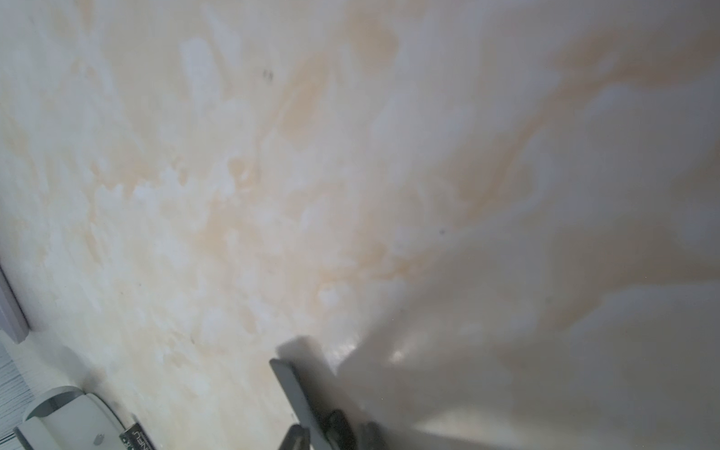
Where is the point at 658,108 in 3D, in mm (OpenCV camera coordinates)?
(39, -14, 45)

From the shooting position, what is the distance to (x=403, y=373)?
0.08 m

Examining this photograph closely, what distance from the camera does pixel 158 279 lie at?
0.13 m

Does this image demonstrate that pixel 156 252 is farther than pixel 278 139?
Yes

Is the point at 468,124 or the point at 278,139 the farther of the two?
the point at 278,139

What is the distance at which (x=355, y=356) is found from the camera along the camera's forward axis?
8.3 centimetres

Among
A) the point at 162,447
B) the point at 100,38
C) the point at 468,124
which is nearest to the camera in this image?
the point at 468,124

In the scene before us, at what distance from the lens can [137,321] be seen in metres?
0.16

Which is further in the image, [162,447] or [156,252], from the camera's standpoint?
[162,447]

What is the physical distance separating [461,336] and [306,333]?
0.152ft

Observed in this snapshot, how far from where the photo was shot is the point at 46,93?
132 millimetres

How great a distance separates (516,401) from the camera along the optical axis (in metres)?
0.06

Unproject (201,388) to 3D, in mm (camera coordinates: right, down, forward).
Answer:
(-84, 81, 148)

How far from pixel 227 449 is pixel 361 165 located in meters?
0.17

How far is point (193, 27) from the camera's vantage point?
80 mm

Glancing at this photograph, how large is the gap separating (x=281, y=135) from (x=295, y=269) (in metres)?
0.03

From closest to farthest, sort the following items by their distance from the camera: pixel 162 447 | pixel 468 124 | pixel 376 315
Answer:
pixel 468 124 → pixel 376 315 → pixel 162 447

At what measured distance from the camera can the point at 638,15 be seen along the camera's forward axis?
0.04 meters

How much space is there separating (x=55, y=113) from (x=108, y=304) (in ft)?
0.35

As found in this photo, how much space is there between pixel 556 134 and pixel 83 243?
230 millimetres

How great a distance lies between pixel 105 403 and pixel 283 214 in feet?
1.12

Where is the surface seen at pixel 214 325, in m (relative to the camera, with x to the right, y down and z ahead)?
(-0.062, 0.040, 0.121)

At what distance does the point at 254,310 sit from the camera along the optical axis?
103 mm
